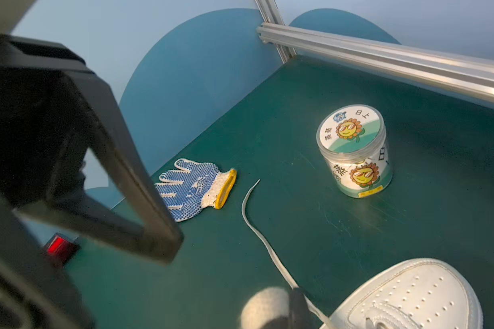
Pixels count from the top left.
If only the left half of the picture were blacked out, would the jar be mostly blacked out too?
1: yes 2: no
2
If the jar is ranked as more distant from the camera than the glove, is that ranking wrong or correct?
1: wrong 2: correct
1
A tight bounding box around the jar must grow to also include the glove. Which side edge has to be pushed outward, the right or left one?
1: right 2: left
2
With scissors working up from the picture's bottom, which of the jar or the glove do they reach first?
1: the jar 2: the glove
2
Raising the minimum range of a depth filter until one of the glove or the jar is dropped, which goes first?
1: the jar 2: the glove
1
